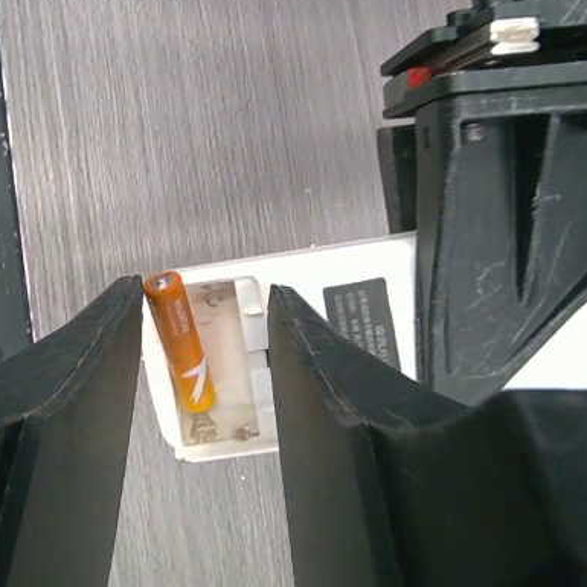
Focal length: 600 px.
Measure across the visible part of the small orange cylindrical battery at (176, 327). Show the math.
Actual size ≈ 4.1 cm
Opposite edges: (159, 273), (204, 411)
Size in pixels = √((204 - 159)² + (411 - 273)²) = 145 px
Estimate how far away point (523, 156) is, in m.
0.138
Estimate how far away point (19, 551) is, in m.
0.063
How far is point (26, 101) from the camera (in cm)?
33.1
